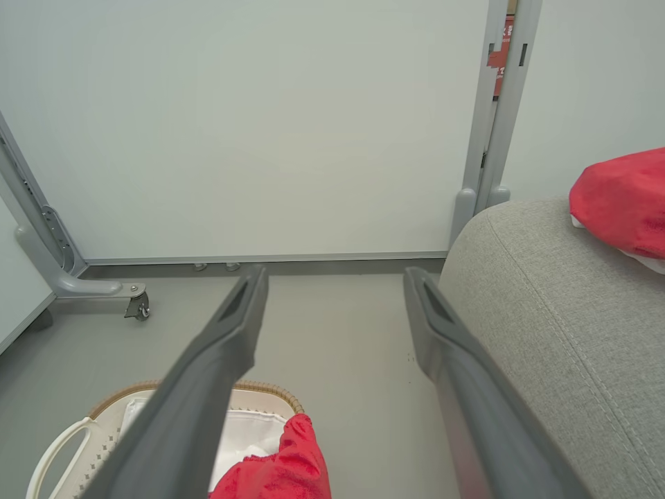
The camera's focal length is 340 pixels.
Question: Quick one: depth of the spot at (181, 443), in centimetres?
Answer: 5.9 centimetres

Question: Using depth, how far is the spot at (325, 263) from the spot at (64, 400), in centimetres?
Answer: 62.5 centimetres

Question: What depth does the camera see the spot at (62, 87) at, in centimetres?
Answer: 62.6 centimetres

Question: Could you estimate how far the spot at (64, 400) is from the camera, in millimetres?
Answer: 618 millimetres

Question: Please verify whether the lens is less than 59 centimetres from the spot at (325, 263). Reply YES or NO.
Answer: NO

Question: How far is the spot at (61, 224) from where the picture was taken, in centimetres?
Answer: 79.6 centimetres

